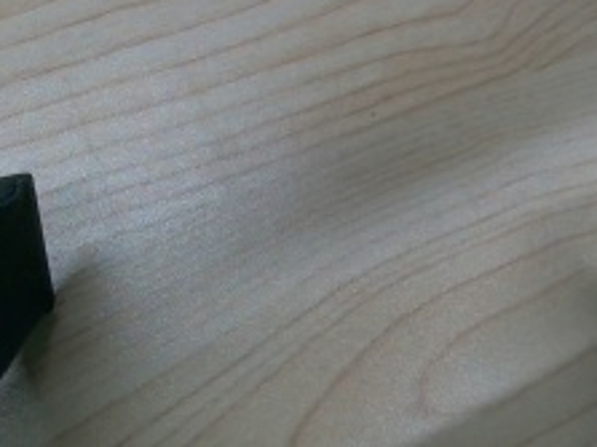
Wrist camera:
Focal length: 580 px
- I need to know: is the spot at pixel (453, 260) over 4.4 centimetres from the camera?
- Yes.
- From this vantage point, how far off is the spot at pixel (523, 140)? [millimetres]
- The depth is 108 millimetres.
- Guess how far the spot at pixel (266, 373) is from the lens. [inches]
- 3.6 inches from the camera.
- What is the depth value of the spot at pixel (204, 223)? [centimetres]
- About 10.0 centimetres from the camera.
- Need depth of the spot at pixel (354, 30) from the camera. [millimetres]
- Approximately 116 millimetres.
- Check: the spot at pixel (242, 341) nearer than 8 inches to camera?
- Yes.
